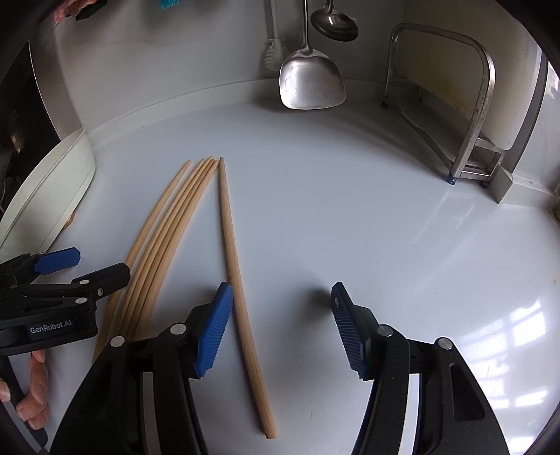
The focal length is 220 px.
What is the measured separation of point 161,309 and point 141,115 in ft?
1.340

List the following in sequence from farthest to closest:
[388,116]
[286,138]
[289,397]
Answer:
1. [388,116]
2. [286,138]
3. [289,397]

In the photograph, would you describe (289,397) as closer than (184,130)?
Yes

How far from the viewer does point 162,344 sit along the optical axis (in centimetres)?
6.4

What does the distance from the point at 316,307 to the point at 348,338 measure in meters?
0.037

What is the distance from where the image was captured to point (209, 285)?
0.436 feet

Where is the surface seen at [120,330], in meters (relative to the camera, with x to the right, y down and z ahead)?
(-0.112, 0.065, 0.109)

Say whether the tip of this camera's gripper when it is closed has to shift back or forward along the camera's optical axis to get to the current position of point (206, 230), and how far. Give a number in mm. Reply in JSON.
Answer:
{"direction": "forward", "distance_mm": 30}

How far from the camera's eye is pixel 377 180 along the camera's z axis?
182 millimetres

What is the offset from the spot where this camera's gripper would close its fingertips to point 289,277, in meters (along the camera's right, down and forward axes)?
(0.005, -0.011, 0.005)

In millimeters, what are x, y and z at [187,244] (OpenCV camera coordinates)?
(-71, 6, 153)

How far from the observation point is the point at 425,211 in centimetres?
15.8

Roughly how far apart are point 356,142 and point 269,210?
0.143 m

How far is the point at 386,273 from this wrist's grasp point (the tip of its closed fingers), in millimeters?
70

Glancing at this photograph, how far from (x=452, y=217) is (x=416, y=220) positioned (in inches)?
1.85

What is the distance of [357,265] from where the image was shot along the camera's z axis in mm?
135

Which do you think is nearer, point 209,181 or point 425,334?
point 425,334

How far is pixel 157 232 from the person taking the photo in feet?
0.517

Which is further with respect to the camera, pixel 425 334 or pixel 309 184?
pixel 309 184

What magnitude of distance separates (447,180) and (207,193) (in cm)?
25.2

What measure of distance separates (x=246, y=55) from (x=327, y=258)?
355 mm

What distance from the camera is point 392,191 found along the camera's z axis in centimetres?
17.3

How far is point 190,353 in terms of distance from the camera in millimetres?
67

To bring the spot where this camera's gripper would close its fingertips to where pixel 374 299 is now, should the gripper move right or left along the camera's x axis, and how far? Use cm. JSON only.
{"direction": "right", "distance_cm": 5.7}

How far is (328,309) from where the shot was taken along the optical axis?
12.0 centimetres

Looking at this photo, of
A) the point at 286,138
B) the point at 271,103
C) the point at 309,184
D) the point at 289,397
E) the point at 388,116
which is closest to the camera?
the point at 289,397

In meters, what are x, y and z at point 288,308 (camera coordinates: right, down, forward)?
(0.004, 0.042, 0.122)
